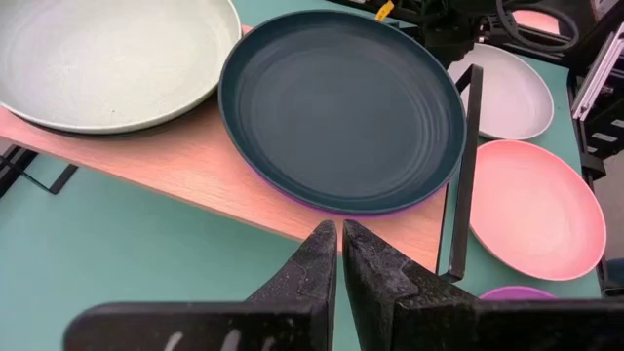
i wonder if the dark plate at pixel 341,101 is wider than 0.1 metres Yes
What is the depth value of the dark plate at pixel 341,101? About 28.2 centimetres
